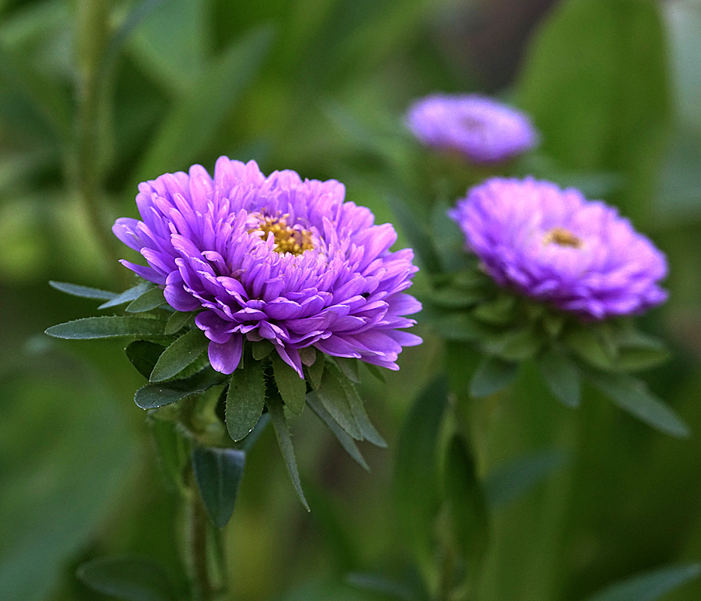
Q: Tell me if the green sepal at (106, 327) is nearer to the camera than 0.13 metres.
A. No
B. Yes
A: A. No
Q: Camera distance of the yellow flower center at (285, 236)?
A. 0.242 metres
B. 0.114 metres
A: A. 0.242 metres
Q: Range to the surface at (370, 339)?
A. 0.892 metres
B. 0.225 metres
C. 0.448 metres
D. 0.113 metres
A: B. 0.225 metres
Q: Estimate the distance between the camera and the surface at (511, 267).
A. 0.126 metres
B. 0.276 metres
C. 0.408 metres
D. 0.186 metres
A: B. 0.276 metres
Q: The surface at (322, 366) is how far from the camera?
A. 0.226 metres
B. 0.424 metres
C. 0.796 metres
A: A. 0.226 metres
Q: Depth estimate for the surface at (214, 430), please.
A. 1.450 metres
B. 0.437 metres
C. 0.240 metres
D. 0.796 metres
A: C. 0.240 metres
